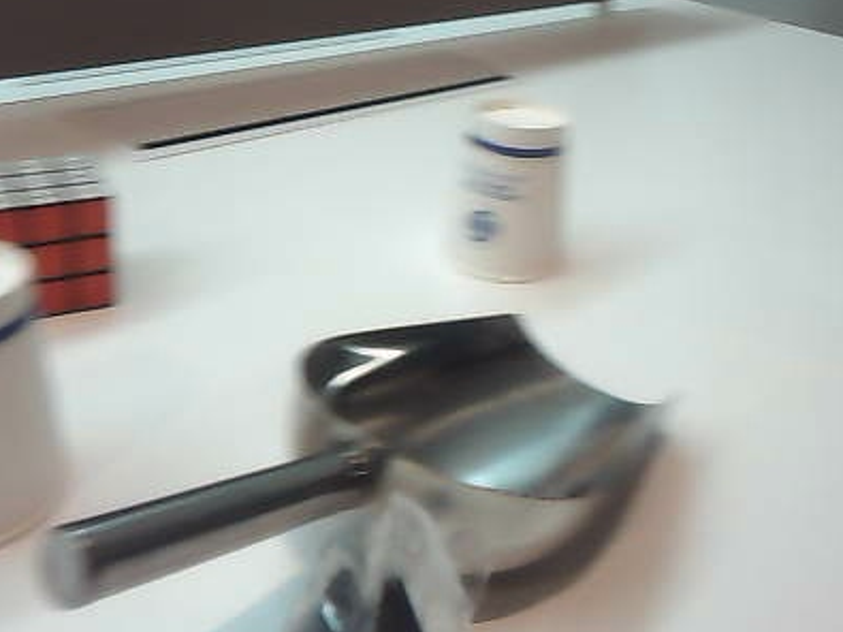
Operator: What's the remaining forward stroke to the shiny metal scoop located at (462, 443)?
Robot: 22.5 centimeters
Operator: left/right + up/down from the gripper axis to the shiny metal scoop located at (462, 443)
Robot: right by 0.9 centimeters, down by 18.6 centimeters
